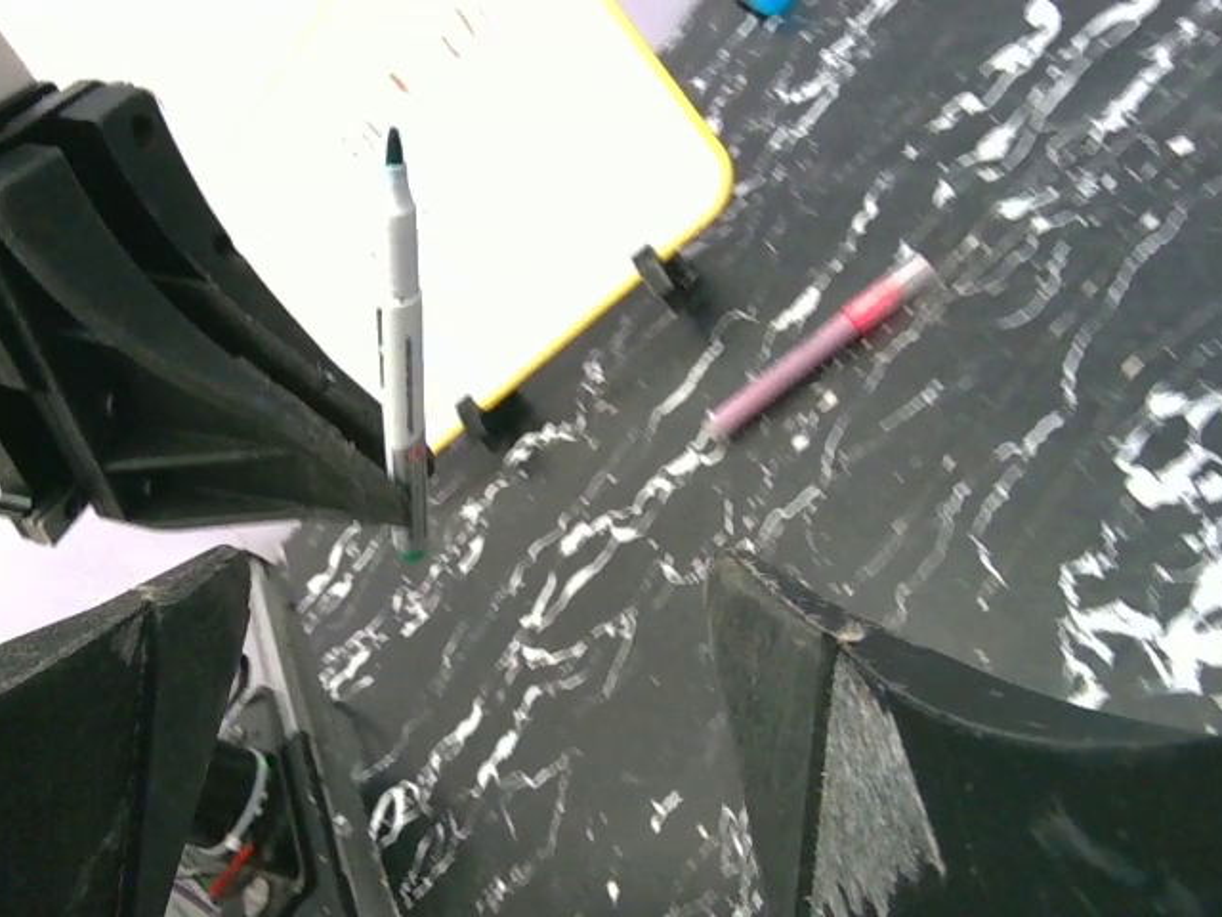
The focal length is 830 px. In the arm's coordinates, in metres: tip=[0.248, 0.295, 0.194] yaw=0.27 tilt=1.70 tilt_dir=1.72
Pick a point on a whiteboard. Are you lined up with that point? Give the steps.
Whiteboard: at (566, 172)
Spot straight below the gripper: (925, 879)
Error right in the picture ~ -0.016 m
Error up in the picture ~ 0.375 m
Picture right, in the arm's axes = (cos(yaw), sin(yaw)) = (cos(0.27), sin(0.27)) = (0.964, 0.267)
Picture up, in the arm's axes = (-sin(yaw), cos(yaw)) = (-0.267, 0.964)
Move = error right * picture right + error up * picture up = -0.016 * (0.964, 0.267) + 0.375 * (-0.267, 0.964) = (-0.116, 0.357) m
Goal = tip + move = (0.248, 0.295) + (-0.116, 0.357) = (0.132, 0.652) m
Distance to move = sqrt((-0.116)**2 + 0.357**2) = 0.375 m
Lined up (within 0.02 m)? 0.375 >= 0.02, so no
